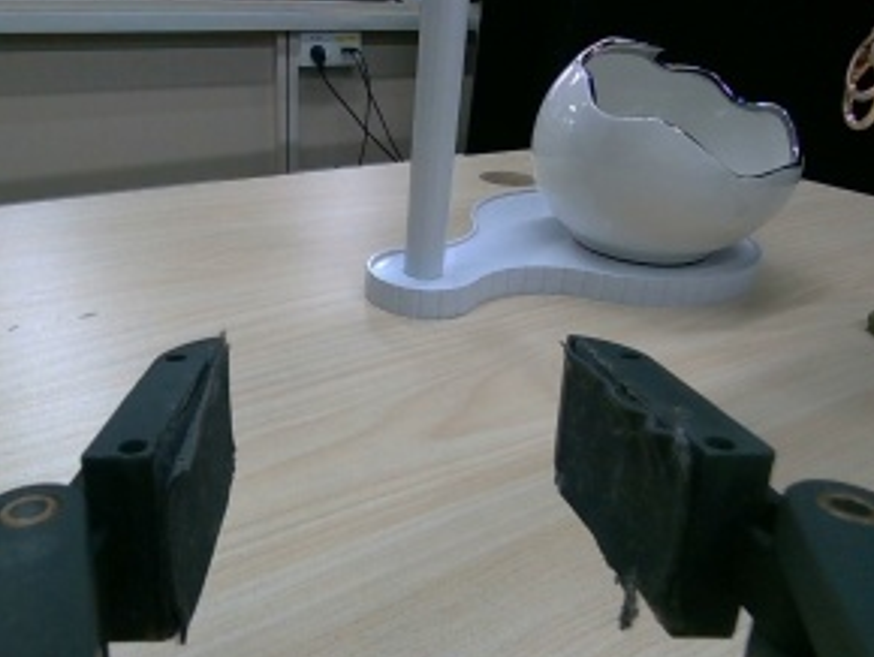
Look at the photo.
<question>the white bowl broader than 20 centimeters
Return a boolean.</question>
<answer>False</answer>
